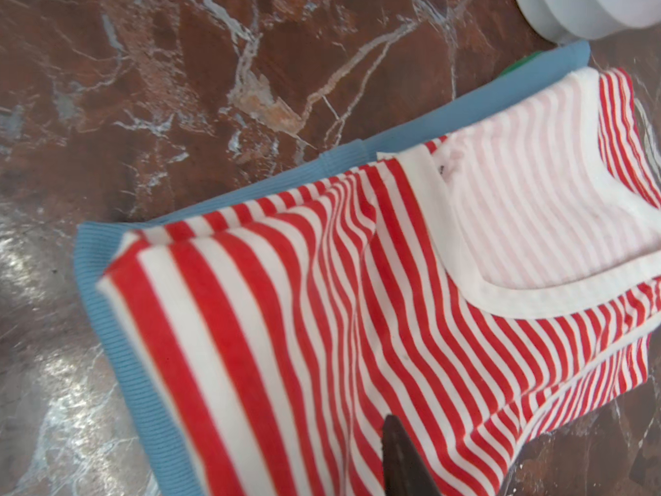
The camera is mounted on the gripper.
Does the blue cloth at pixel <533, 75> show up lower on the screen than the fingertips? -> no
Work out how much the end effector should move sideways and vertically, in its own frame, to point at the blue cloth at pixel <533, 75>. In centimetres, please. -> 10.5 to the right, 8.5 up
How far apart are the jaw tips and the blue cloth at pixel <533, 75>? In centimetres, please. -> 18.8
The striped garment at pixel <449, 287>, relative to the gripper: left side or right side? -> right
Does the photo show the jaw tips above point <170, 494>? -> yes
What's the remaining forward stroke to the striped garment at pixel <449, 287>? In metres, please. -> 0.062
